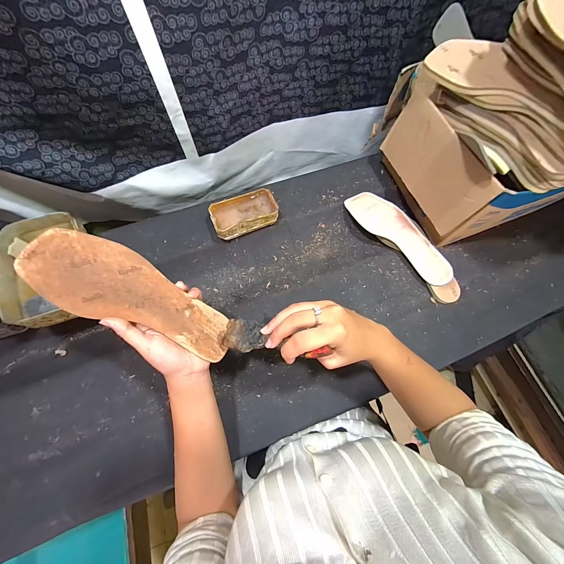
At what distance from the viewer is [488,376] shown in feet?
3.381

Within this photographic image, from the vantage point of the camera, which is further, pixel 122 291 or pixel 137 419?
pixel 137 419

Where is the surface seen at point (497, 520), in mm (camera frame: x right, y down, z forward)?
(163, 180, 199)

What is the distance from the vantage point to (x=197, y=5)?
399 mm

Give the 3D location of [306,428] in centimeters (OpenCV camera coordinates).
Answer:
(3.9, 23.2, 41.7)

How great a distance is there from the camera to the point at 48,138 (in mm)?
496

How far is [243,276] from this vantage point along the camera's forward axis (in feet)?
1.756

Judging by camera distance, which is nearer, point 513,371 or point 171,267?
point 171,267

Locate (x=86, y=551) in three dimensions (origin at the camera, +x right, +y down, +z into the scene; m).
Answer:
(-0.420, 0.579, 0.565)

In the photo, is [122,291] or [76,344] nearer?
[122,291]

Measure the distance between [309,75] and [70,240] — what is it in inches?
23.47

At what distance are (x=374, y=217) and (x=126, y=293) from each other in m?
0.462

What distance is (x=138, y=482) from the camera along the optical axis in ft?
1.276

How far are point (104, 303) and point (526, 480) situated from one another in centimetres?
43.3

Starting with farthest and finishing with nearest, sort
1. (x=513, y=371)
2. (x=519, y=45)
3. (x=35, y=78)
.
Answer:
(x=513, y=371)
(x=35, y=78)
(x=519, y=45)

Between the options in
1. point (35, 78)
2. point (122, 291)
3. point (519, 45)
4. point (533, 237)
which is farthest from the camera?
point (533, 237)

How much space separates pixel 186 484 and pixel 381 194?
24.24 inches

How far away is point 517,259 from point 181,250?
2.223ft

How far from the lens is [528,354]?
2.374 ft

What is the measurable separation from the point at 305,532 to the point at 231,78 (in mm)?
697

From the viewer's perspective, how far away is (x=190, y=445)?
1.072ft

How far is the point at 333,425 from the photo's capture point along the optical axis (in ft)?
1.323

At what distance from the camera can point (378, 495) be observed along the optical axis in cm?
23.0
